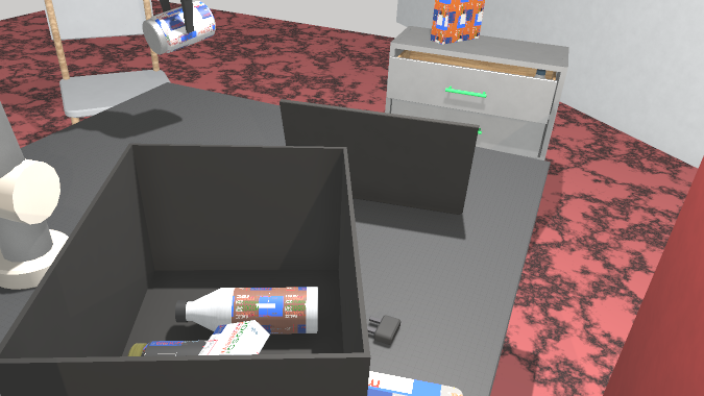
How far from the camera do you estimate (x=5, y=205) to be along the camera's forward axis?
770 millimetres

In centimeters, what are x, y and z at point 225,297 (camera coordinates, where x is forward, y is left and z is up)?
(74.6, 16.8, -13.3)

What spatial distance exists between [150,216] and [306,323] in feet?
0.951

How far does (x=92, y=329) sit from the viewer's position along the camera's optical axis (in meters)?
0.634

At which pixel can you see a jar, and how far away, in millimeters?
(174,31), 1149 millimeters

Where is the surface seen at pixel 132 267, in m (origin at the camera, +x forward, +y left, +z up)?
(0.779, 0.302, -0.096)

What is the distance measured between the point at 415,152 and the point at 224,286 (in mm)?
395

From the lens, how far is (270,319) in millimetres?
741

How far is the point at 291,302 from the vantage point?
74.7 centimetres

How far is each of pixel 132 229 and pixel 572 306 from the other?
1703mm

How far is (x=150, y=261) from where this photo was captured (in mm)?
865

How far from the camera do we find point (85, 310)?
2.014 ft

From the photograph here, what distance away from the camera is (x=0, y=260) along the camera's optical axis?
0.844 m

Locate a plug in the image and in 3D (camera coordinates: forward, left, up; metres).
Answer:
(385, 328), at (0.777, -0.047, -0.183)

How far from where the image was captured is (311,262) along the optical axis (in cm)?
89.7

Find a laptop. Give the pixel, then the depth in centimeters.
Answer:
(390, 152), 100.0 centimeters

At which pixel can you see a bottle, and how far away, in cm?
(257,305), 74.2 cm
